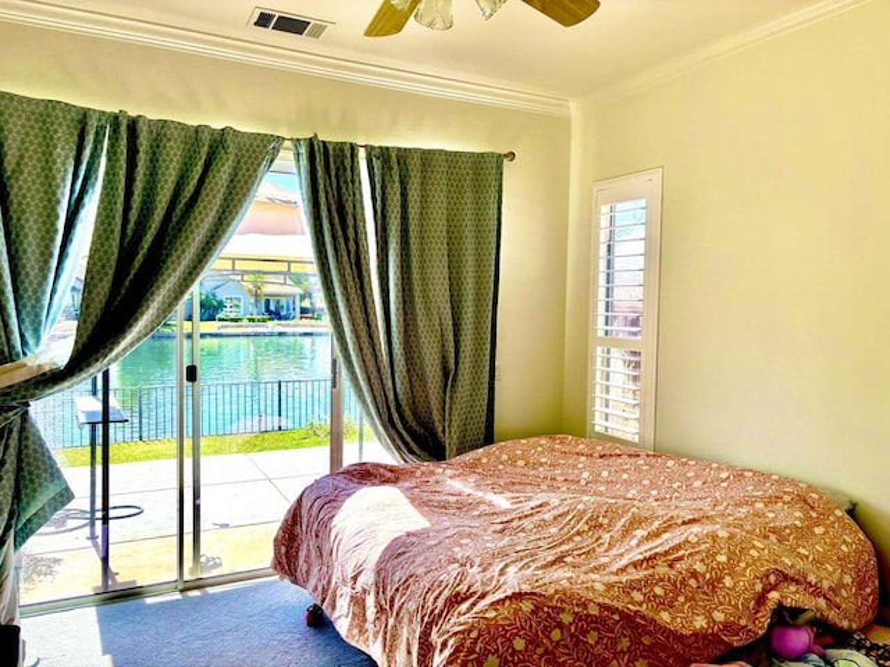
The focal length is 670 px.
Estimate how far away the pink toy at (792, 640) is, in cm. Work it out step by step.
Edges: (769, 644), (816, 644)
Actual size ~ 14.3 cm
Size in pixels = 816 - 769 = 47 px
Distance from the camera = focal length * actual size / size in pixels = 670 * 14.3 / 47 = 203.9 cm
